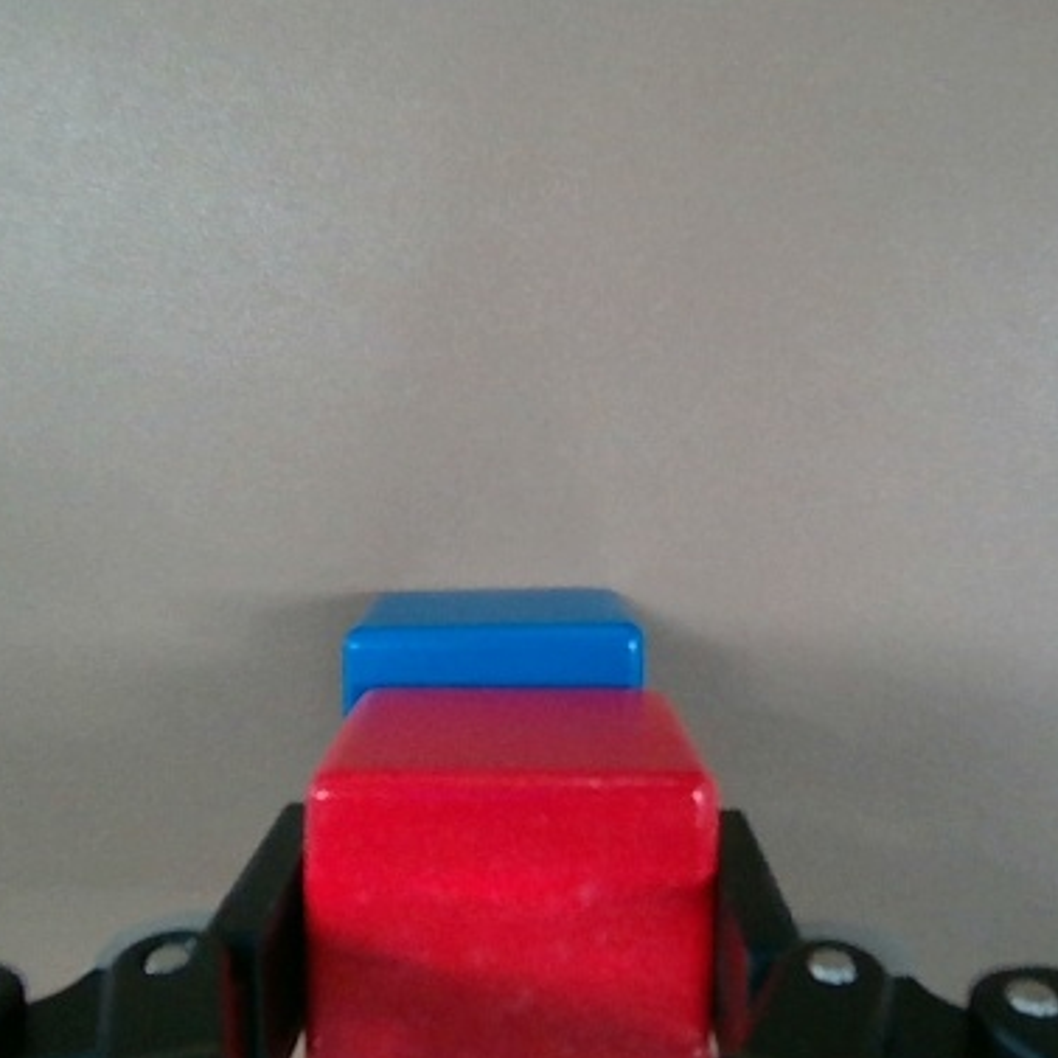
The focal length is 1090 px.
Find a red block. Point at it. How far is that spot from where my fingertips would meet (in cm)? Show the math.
Where the fingertips would meet: at (525, 868), depth ≈ 16.4 cm
Red block: at (512, 846), depth ≈ 13.3 cm
Forward = object depth − fingertip depth = 13.3 − 16.4 = -3.1 cm
Right of the fingertips ≈ 0.0 cm
Down from the fingertips ≈ -1.4 cm
Straight-line distance = √(forward² + right² + down²) = √((-3.1)² + 0.0² + (-1.4)²) = 3.4 cm
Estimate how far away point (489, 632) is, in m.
0.18
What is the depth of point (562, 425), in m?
0.23
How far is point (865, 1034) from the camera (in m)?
0.10
